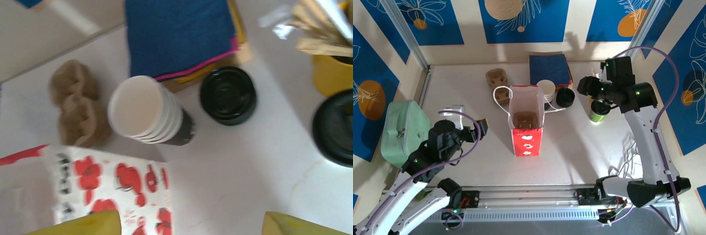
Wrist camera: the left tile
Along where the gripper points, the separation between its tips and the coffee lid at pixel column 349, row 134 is 15.3 cm.
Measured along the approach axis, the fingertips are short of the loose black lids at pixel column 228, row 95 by 30.9 cm.
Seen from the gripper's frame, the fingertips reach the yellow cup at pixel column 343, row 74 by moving 18.8 cm to the right, 1.6 cm up and 22.3 cm forward.
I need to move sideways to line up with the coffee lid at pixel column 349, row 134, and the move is 16.8 cm to the right.
